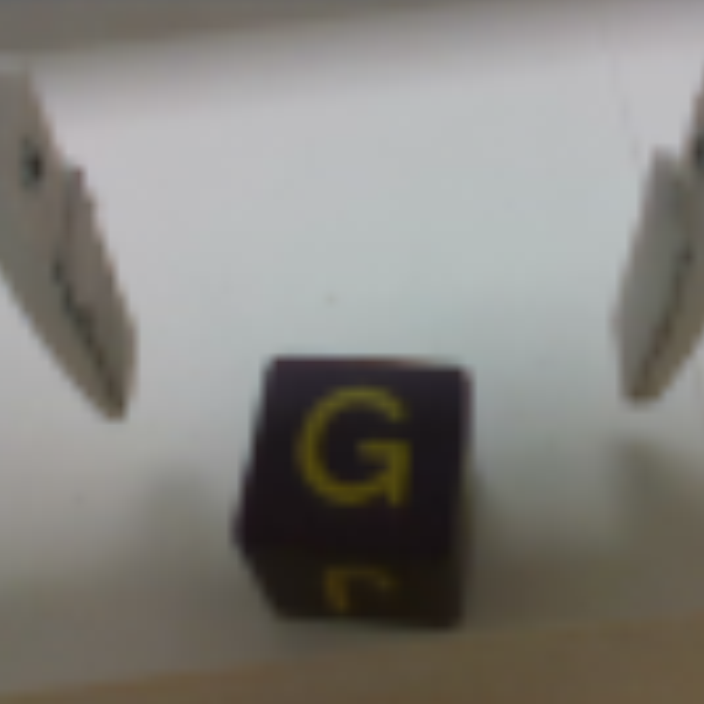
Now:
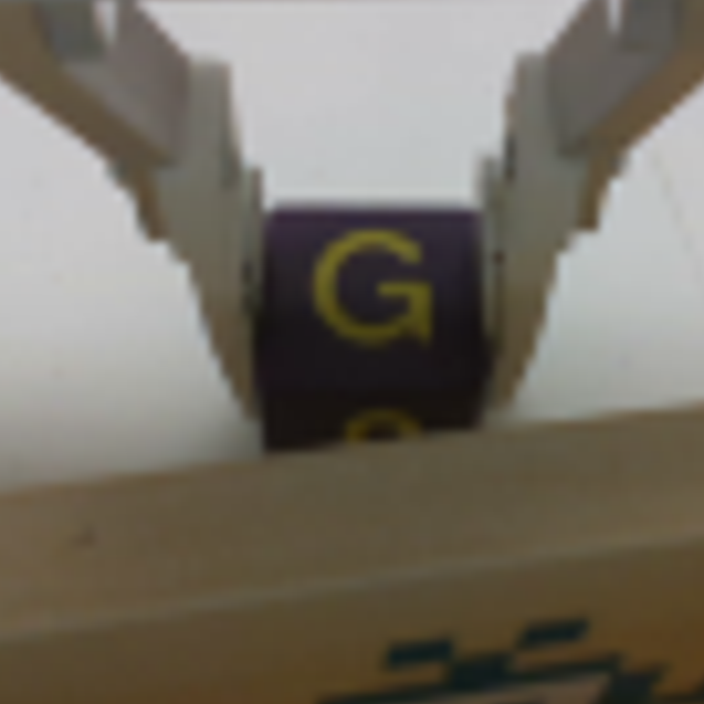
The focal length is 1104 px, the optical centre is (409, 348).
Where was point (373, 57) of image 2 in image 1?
[395, 168]
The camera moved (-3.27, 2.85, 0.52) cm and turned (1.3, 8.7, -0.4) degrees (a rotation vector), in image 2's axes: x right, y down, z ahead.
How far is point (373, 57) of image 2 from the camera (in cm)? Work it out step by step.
Same point in image 1: (395, 168)
Lens distortion: small
With the camera's turn undone = (395, 168) rotated by (-1.3, -8.7, 0.4) degrees = (227, 191)
Parallax in x = 227 - 373 = -146 px
Pixels from centre = 227 - 409 = -182 px
Depth = (focal length * move right - pixels from centre * move ahead) / parallax = (1104 * (-3.27) - (-182) * 0.52) / (-146) = (-3610.08 - (-94.64)) / (-146) = -3515.44 / (-146) = 24.1 cm
